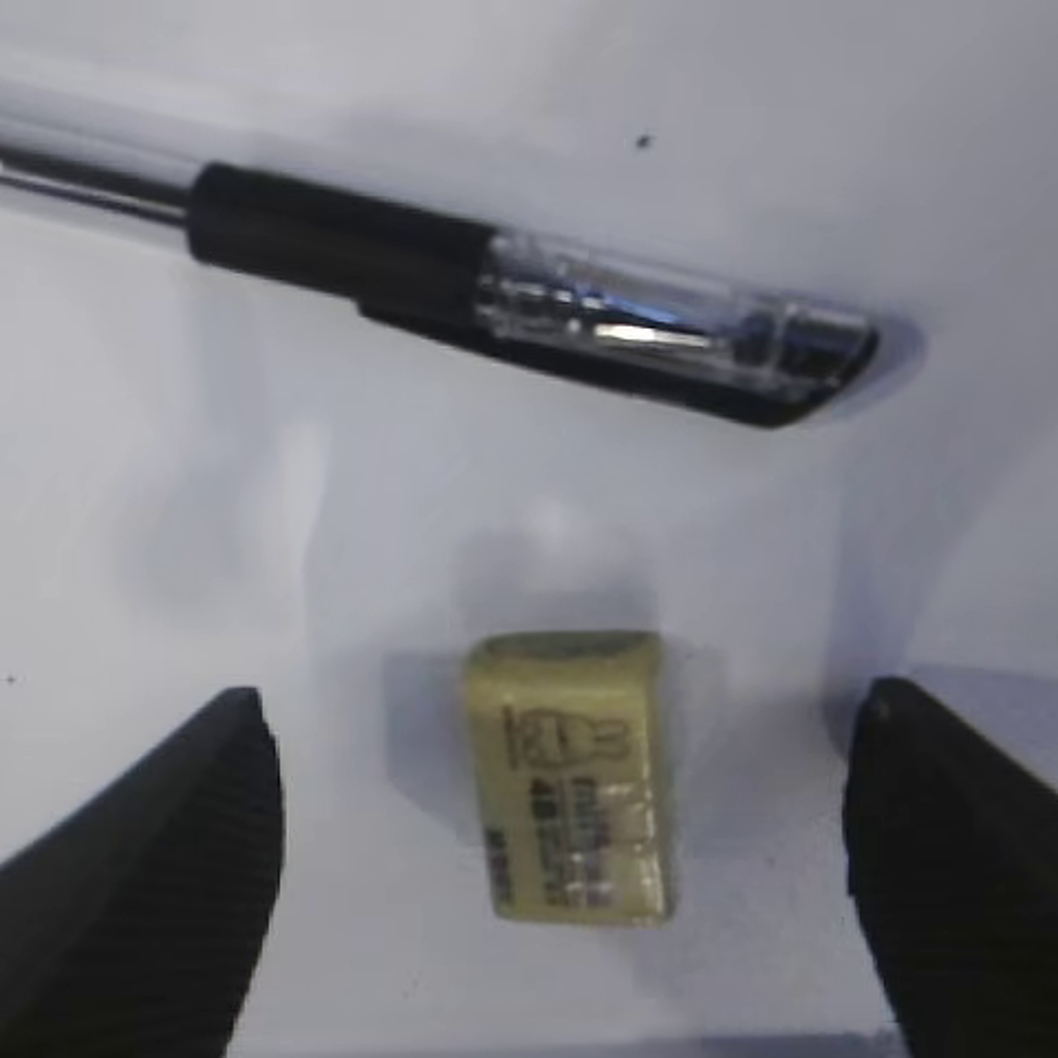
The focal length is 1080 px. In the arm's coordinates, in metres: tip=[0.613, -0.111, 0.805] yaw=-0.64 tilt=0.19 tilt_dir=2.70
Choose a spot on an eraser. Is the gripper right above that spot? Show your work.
Eraser: pixel (574, 770)
Spot straight below the gripper: (555, 712)
Error right in the image ≈ 0.003 m
Error up in the image ≈ -0.004 m
Image right, in the arm's axes = (cos(yaw), sin(yaw)) = (cos(-0.64), sin(-0.64)) = (0.802, -0.597)
Image up, in the arm's axes = (-sin(yaw), cos(yaw)) = (0.597, 0.802)
Move = error right * image right + error up * image up = 0.003 * (0.802, -0.597) + (-0.004) * (0.597, 0.802) = (0.000, -0.005) m
New position = tip + move = (0.613, -0.111) + (0.000, -0.005) = (0.613, -0.116) m
Length of the move = sqrt(0.000^2 + (-0.005)^2) = 0.005 m
Lined up (within 0.02 m)? 0.005 < 0.02, so yes
